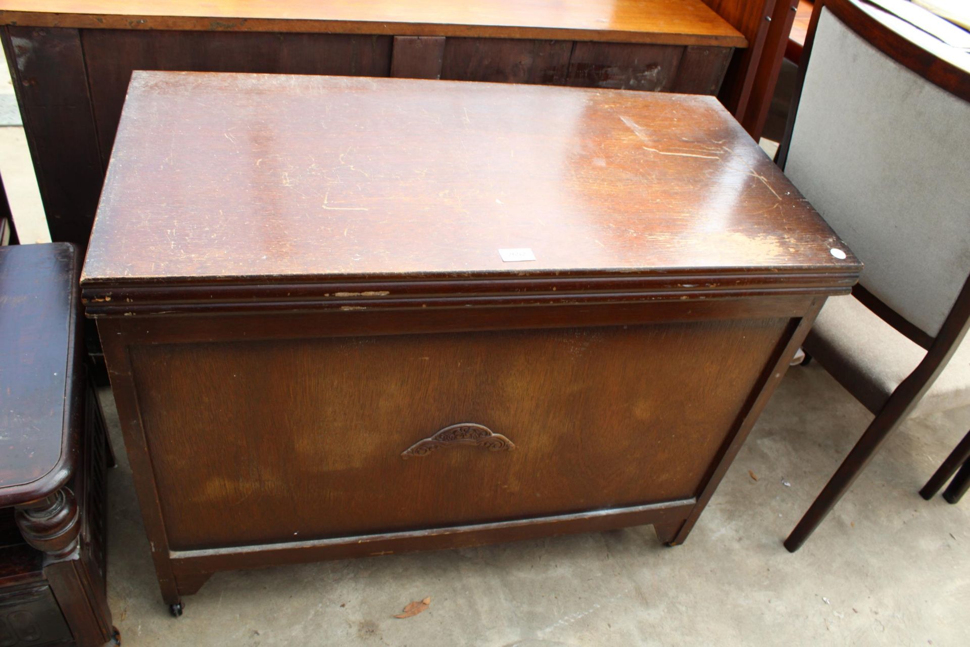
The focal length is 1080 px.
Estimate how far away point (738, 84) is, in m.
1.854
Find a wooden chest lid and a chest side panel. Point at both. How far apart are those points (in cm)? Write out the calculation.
Wooden chest lid: pixel (436, 194), depth ≈ 129.9 cm
Chest side panel: pixel (417, 386), depth ≈ 132.1 cm
Offset in the image plane ≈ 23.3 cm
Depth offset = 132.1 - 129.9 = 2.2 cm
Total distance = √(offset in the image plane² + depth offset²) = √(23.3² + 2.2²) = 23.4 cm
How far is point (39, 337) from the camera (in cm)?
139.0
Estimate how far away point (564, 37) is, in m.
1.707
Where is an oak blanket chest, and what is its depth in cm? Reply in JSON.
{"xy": [436, 311], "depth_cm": 123.0}
